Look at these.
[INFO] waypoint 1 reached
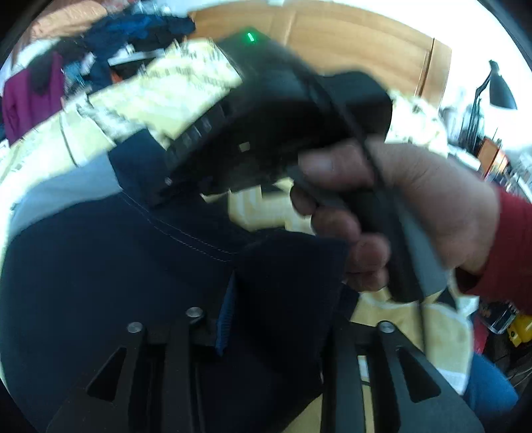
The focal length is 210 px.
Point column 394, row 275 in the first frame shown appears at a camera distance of 7.6 cm.
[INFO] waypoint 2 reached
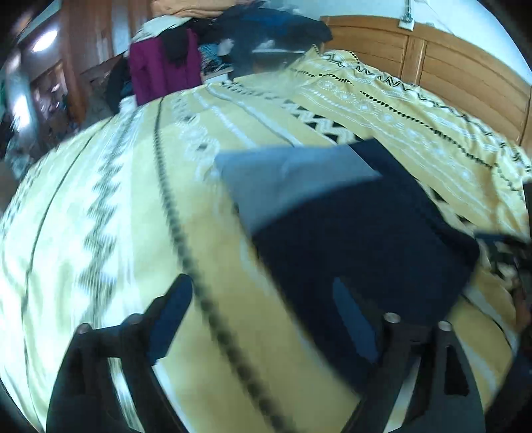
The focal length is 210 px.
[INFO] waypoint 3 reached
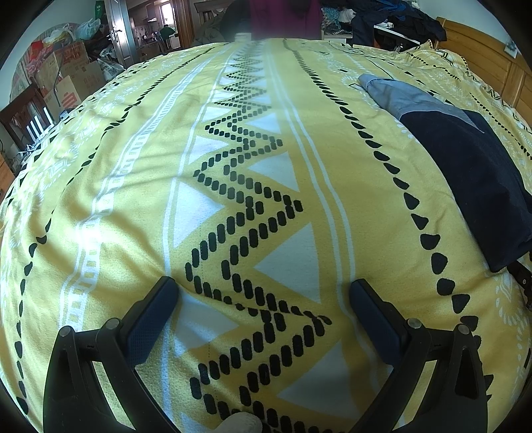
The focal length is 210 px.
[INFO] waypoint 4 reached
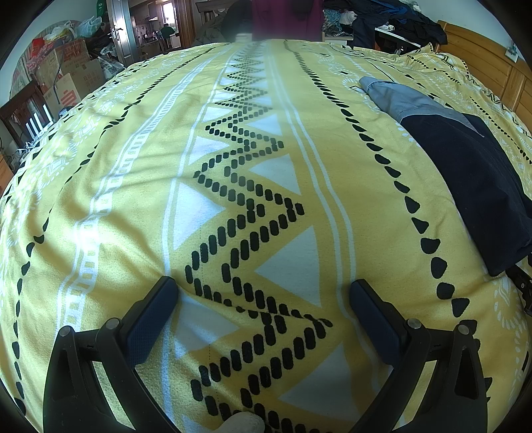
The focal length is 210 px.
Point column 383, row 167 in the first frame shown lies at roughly 7.2 cm from the camera.
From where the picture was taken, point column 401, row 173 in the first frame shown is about 7.0 cm away.
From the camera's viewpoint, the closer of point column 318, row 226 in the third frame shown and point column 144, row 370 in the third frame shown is point column 144, row 370 in the third frame shown.
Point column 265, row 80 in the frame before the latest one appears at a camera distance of 26.7 cm.
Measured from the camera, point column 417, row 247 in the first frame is 7.0 cm away.
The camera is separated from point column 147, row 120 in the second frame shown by 49.2 cm.
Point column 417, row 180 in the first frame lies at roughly 6.7 cm from the camera.
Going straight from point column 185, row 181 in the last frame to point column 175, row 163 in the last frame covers 2.7 cm.
